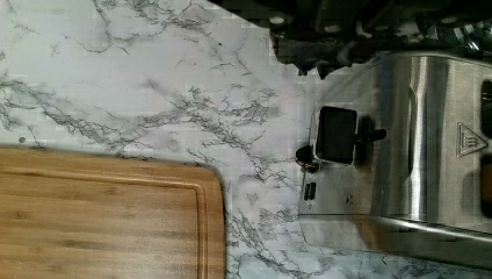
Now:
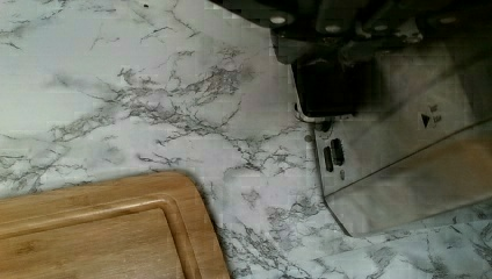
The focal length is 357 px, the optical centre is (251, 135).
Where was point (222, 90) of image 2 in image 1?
[254, 119]
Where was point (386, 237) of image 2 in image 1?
[334, 251]
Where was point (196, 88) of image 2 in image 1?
[237, 113]
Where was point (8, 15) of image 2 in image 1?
[126, 27]
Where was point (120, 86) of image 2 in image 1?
[188, 99]
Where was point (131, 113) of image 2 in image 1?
[191, 119]
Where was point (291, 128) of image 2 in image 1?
[294, 159]
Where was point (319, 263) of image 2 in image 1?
[283, 253]
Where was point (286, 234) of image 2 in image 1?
[267, 229]
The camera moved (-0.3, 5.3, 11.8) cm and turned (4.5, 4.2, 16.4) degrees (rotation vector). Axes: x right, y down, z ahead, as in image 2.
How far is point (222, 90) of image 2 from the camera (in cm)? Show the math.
Same point in image 1: (254, 119)
Lens distortion: small
Corrected for the turn = (254, 119) rotated by (-4.5, -4.2, -16.4) degrees = (227, 150)
Shift in y = 150 - 90 = 60 px
Pixels from centre = 150 - 135 = 15 px
Depth = (focal length * move down - pixels from centre * move ahead) / shift = (357 * 5.3 - 15 * 11.8) / 60 = (1892.1 - 177) / 60 = 1715.1 / 60 = 28.6 cm
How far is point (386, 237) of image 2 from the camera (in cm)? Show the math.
Same point in image 1: (334, 251)
Lens distortion: small
Corrected for the turn = (334, 251) rotated by (-4.5, -4.2, -16.4) degrees = (342, 255)
Shift in x = 342 - 386 = -44 px
Pixels from centre = 342 - 251 = 91 px
Depth = (focal length * move right - pixels from centre * move ahead) / shift = (357 * (-0.3) - 91 * 11.8) / (-44) = (-107.1 - 1073.8) / (-44) = -1180.9 / (-44) = 26.8 cm
